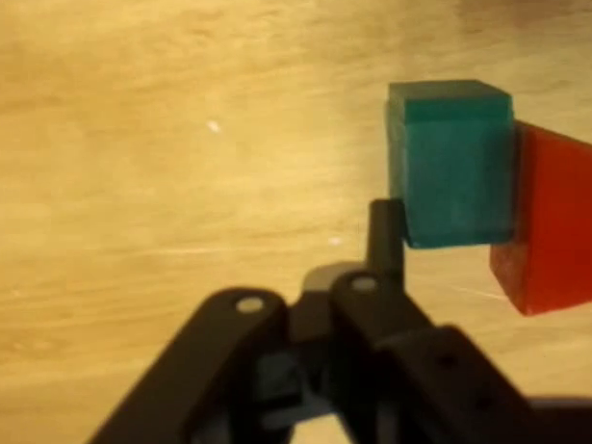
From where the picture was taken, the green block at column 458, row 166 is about 15 cm away.
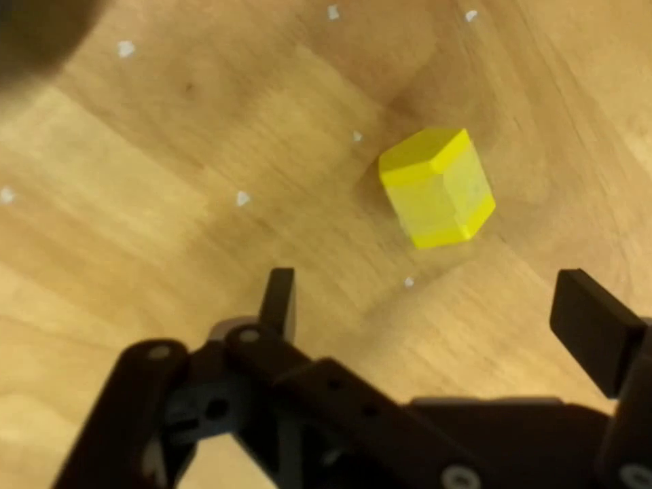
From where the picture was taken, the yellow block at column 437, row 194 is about 20 cm away.
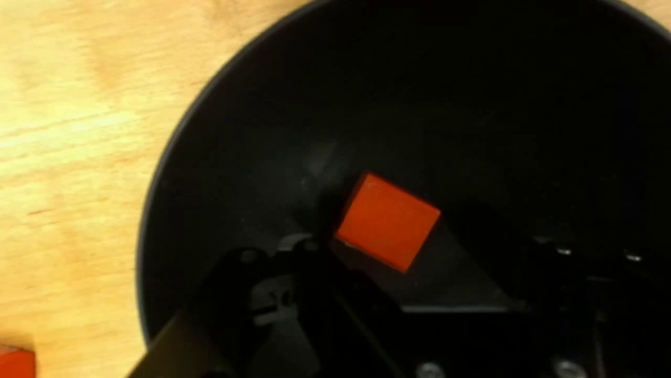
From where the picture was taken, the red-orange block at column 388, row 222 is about 14 cm away.
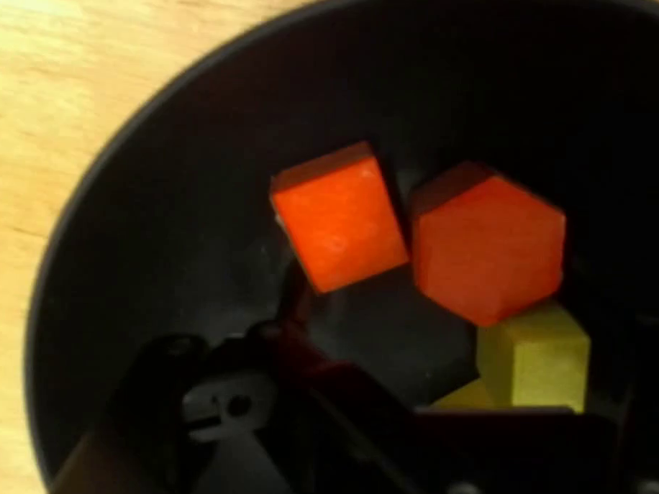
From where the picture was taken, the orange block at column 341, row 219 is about 14 cm away.
